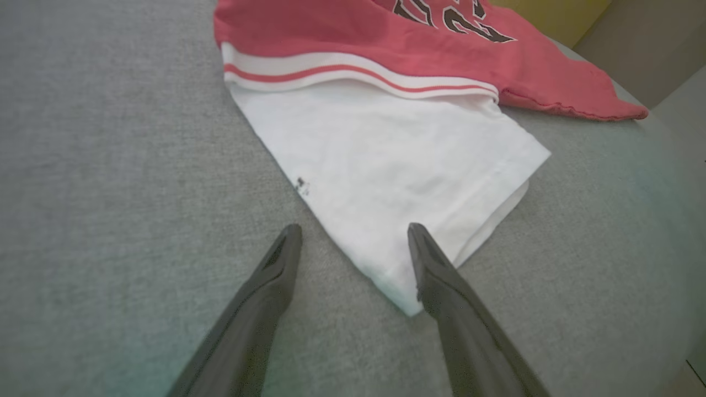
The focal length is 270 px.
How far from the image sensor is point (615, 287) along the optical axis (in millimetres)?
143

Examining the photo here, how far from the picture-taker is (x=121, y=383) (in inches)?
2.55

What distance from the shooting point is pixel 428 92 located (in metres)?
0.15

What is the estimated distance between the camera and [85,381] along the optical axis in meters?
0.06

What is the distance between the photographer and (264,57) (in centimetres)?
12.6

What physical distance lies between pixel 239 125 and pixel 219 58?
47 millimetres

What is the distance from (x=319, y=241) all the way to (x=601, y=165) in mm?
230

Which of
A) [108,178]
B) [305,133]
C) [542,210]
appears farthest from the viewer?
[542,210]

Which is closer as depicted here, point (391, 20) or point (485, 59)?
point (391, 20)

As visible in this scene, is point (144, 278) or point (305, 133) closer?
point (144, 278)

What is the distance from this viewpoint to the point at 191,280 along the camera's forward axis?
0.08m

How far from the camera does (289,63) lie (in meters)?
0.13

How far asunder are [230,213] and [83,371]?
5.5 centimetres

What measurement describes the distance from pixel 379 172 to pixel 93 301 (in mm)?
105

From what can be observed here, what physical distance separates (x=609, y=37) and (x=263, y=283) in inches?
39.27

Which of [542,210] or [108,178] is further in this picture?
[542,210]

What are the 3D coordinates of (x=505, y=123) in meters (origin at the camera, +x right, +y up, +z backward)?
(0.083, 0.048, -0.146)

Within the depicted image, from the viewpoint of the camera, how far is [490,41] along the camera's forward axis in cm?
23.1

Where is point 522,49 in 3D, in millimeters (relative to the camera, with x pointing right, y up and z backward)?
(155, 148, -242)

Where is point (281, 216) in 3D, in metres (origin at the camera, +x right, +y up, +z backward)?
(-0.026, -0.002, -0.096)

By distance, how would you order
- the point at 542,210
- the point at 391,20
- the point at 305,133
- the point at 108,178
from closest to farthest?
the point at 108,178 → the point at 305,133 → the point at 542,210 → the point at 391,20

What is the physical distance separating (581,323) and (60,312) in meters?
0.20

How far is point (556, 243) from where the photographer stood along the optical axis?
140 millimetres
